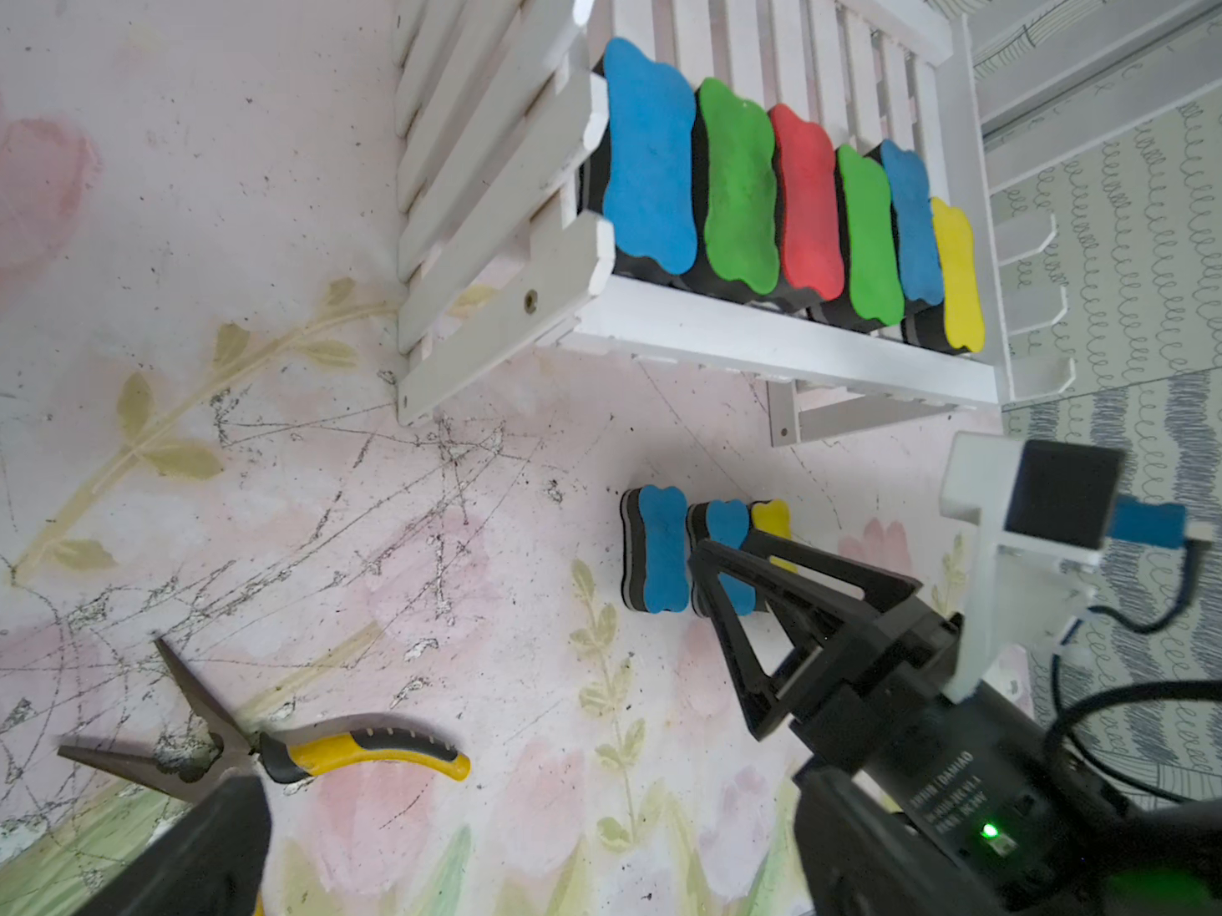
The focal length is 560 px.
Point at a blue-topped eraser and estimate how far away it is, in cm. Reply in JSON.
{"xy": [652, 95], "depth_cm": 18.6}
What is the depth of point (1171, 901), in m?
0.139
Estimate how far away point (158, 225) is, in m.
0.245
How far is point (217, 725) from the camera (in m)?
0.228
